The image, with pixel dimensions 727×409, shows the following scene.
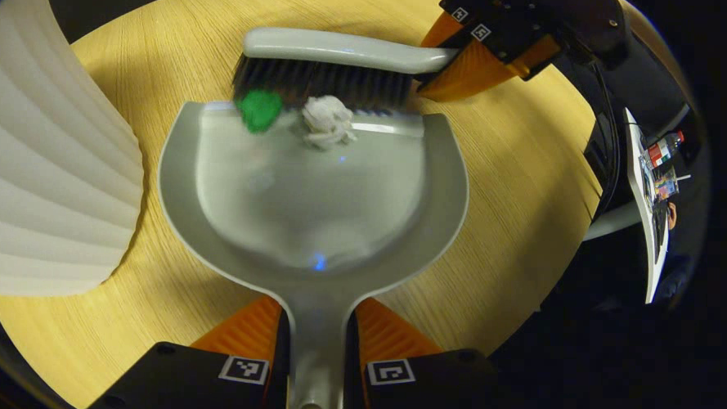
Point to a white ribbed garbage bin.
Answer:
(29, 173)

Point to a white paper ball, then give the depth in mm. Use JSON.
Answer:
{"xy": [327, 122], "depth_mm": 151}

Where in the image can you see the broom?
[331, 63]

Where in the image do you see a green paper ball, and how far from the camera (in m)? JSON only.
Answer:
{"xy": [258, 109], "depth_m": 0.143}

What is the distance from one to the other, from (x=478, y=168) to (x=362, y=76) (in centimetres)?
13.5

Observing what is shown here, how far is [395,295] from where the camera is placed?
174 millimetres

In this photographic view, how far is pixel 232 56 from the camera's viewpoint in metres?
0.177

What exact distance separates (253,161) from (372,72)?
0.105 metres

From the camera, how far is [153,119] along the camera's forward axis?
14.8 cm

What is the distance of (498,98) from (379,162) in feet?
0.624

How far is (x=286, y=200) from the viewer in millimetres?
164

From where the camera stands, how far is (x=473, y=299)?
18.8 cm

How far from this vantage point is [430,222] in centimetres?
16.9

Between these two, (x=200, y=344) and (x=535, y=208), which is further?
(x=535, y=208)

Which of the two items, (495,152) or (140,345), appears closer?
(140,345)

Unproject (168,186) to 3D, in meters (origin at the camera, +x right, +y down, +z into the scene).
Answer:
(-0.109, -0.010, 0.118)

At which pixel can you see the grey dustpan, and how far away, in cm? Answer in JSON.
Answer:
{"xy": [315, 211], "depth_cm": 16.7}

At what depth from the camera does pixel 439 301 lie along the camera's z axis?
0.594 ft

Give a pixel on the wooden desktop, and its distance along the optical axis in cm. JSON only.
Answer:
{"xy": [512, 157], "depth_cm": 23.1}

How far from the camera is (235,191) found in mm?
155

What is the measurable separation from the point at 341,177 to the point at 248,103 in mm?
84

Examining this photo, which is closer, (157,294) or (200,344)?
(200,344)

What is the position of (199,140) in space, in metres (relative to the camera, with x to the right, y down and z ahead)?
(-0.112, -0.050, 0.149)
